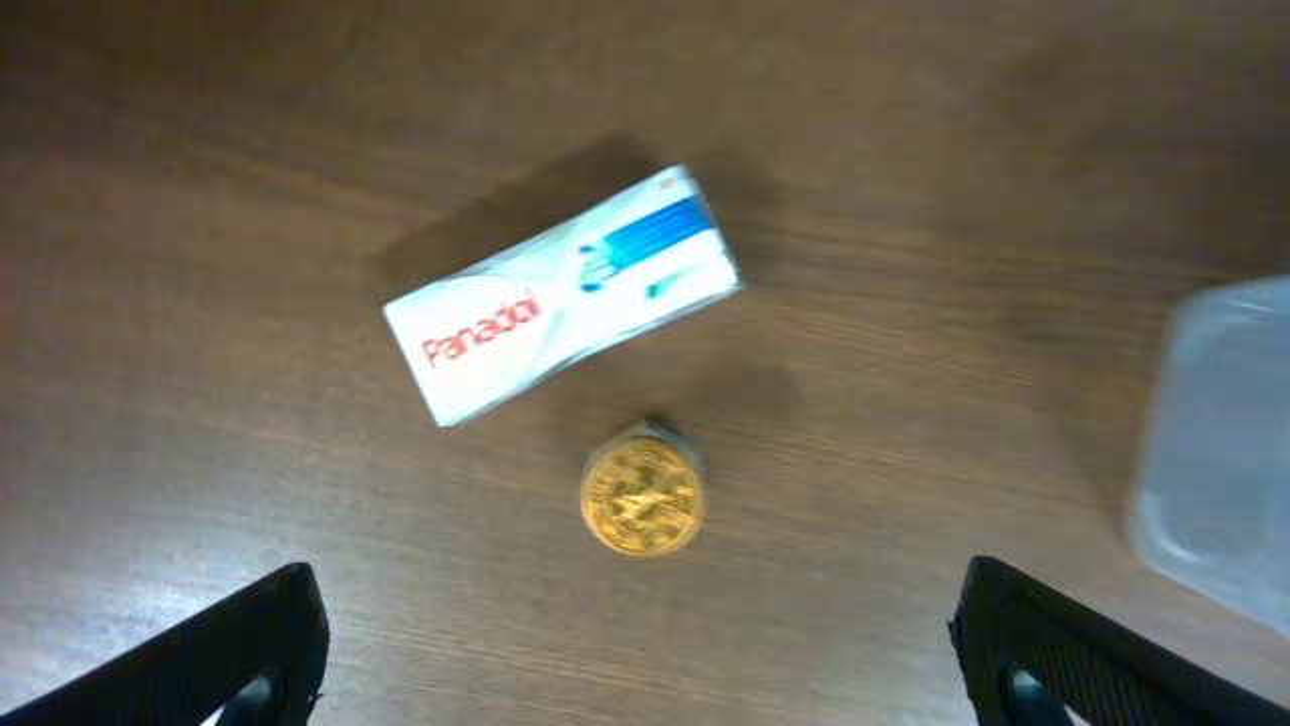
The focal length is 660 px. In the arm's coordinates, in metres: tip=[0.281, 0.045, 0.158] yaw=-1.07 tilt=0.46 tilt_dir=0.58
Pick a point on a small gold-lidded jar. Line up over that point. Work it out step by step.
Small gold-lidded jar: pixel (641, 474)
Spot straight below the gripper: (658, 469)
Offset right in the image ≈ -0.005 m
Offset up in the image ≈ -0.002 m
Image right, in the arm's axes = (cos(yaw), sin(yaw)) = (cos(-1.07), sin(-1.07)) = (0.480, -0.877)
Image up, in the arm's axes = (-sin(yaw), cos(yaw)) = (0.877, 0.480)
Move = offset right × image right + offset up × image up = -0.005 × (0.480, -0.877) + (-0.002) × (0.877, 0.480) = (-0.004, 0.003) m
Goal = tip + move = (0.281, 0.045) + (-0.004, 0.003) = (0.277, 0.048) m
Length of the move = √((-0.004)² + 0.003²) = 0.005 m
Lined up before moving (within 0.02 m)? 0.005 < 0.02, so yes
